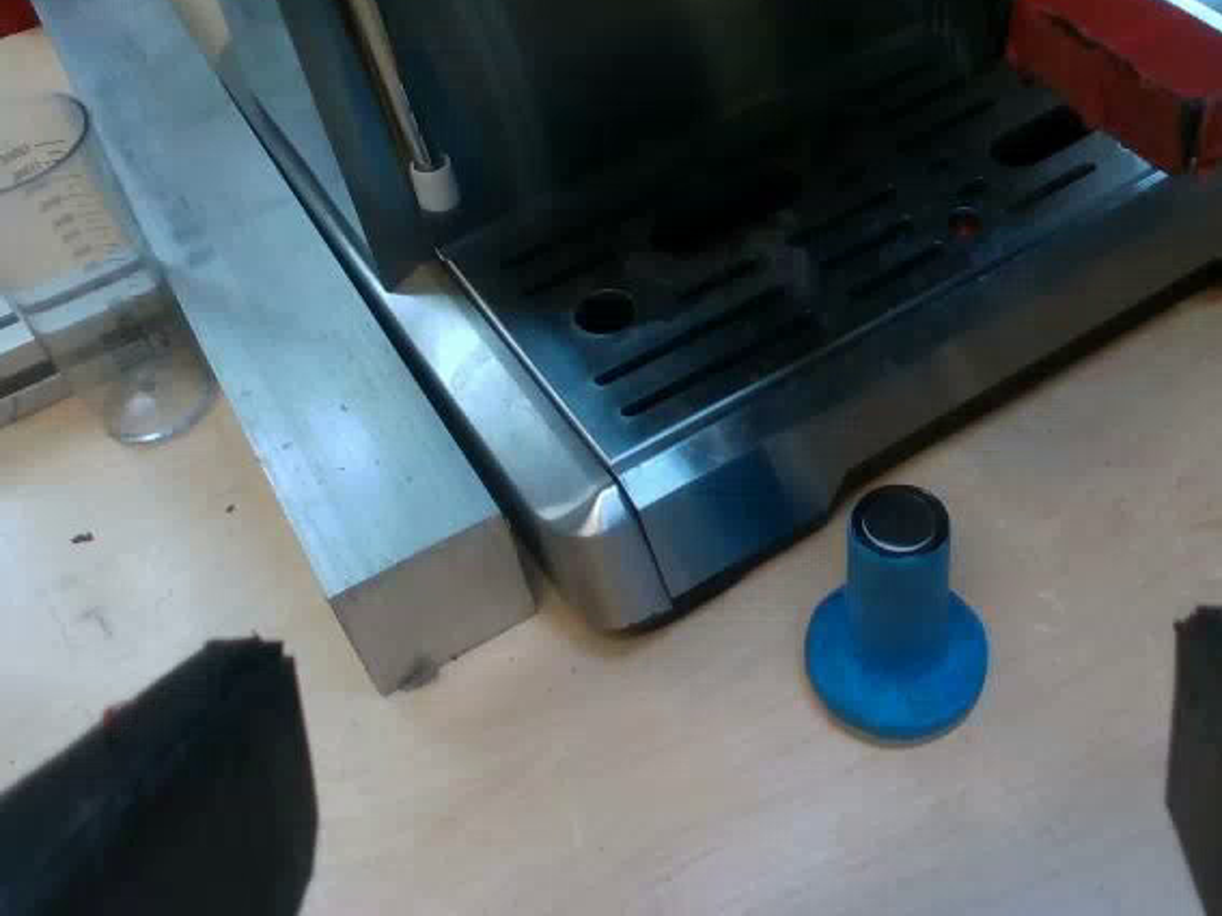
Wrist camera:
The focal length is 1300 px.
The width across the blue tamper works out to five centimetres.
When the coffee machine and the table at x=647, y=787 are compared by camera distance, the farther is the coffee machine.
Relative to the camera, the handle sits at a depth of twenty-two centimetres.
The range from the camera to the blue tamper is thirty-three centimetres.
